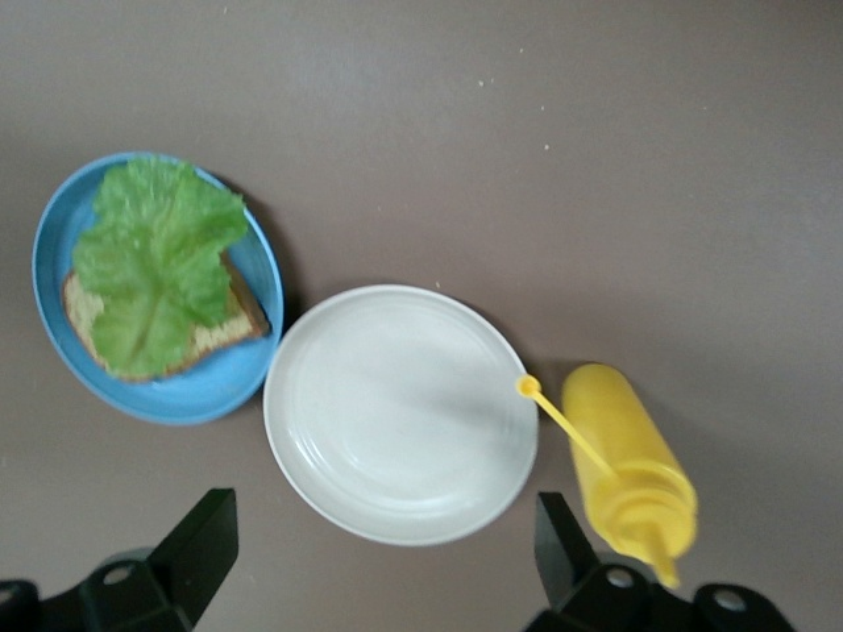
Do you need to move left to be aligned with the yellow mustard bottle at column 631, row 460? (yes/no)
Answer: No
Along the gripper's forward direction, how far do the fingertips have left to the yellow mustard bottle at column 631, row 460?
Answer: ~6.5 centimetres
